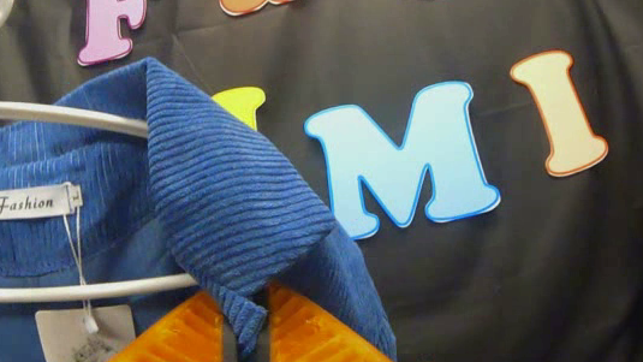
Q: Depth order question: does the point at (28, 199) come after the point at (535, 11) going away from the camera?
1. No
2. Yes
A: 1. No
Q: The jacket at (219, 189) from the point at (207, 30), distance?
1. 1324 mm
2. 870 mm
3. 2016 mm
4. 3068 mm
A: 2. 870 mm
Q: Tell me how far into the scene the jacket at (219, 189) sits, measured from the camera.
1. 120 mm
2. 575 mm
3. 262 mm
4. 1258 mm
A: 1. 120 mm
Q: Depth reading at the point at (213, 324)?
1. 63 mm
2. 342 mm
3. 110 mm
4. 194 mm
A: 3. 110 mm
